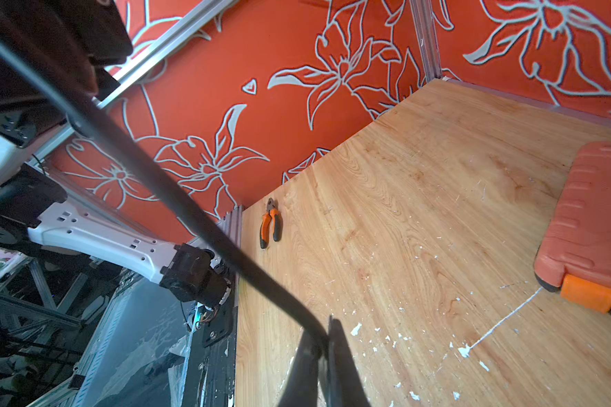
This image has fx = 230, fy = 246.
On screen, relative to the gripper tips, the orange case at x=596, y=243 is higher.
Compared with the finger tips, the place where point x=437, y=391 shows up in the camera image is lower.
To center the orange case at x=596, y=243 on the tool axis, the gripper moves 29.5 centimetres to the right and 6.3 centimetres down.
